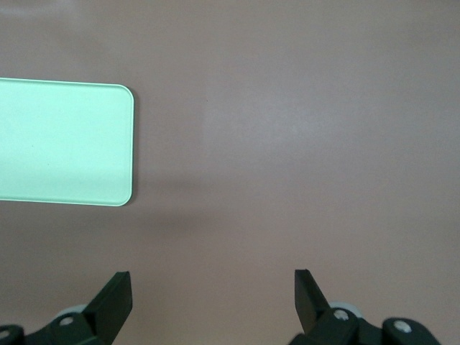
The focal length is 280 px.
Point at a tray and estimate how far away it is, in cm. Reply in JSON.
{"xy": [66, 131], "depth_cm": 60.9}
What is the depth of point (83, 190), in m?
0.621
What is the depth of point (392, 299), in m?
0.646
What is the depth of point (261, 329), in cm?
65.4
